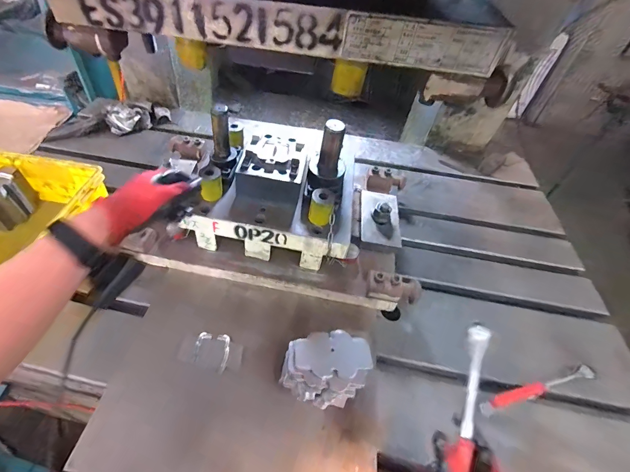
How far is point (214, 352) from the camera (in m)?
0.55
